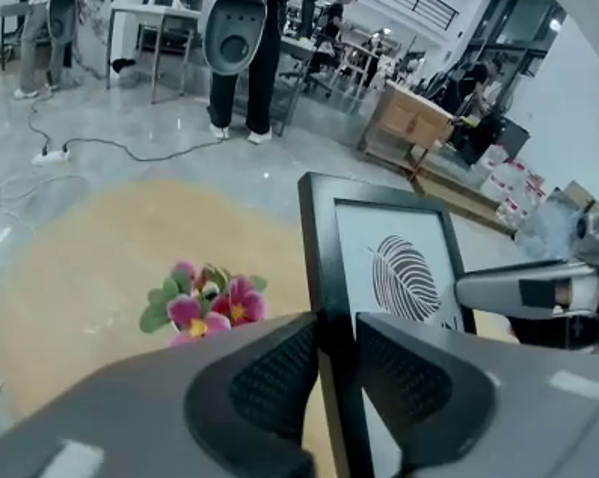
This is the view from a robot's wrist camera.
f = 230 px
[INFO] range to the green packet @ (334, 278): Not in frame
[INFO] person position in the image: (266, 83)
